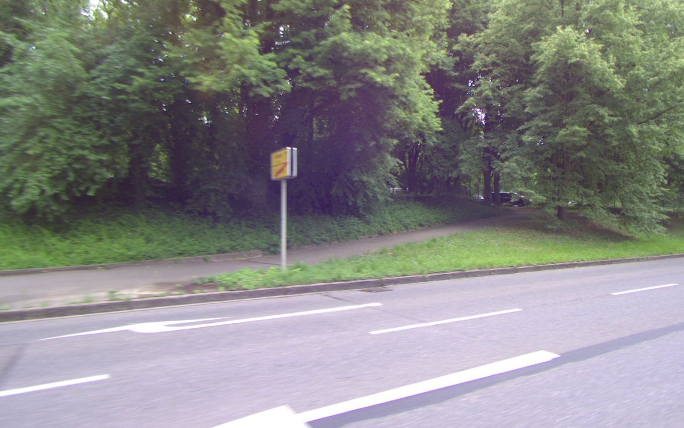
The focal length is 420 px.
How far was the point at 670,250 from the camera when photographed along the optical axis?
16.8 m

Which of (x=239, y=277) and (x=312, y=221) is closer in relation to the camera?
(x=239, y=277)

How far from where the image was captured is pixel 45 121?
1005 centimetres

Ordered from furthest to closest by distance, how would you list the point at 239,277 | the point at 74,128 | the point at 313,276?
the point at 74,128
the point at 313,276
the point at 239,277

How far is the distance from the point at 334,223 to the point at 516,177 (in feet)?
27.2

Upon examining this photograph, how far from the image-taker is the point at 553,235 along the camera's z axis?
18.4 m

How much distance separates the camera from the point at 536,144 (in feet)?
61.5

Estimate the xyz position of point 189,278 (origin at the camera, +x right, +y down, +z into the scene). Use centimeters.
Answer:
(-315, 128, 860)

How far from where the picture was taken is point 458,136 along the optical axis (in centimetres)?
2319

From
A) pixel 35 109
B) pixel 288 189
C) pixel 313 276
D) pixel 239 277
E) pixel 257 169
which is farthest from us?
pixel 288 189

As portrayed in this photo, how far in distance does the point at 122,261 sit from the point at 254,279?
430 centimetres

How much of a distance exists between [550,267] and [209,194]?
1070 cm

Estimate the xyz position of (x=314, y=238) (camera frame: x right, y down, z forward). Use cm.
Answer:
(-102, 88, 1541)

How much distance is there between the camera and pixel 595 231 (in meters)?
20.4

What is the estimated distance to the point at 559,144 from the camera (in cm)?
2083

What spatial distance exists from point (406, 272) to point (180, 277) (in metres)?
5.01

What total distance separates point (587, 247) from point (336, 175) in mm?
9978

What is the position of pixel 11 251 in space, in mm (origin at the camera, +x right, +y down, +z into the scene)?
(-7413, 804, 9287)

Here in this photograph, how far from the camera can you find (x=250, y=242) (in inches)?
523

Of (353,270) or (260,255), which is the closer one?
(353,270)

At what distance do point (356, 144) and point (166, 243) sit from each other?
630 cm

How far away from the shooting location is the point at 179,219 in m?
13.5

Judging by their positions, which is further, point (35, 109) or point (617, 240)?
point (617, 240)
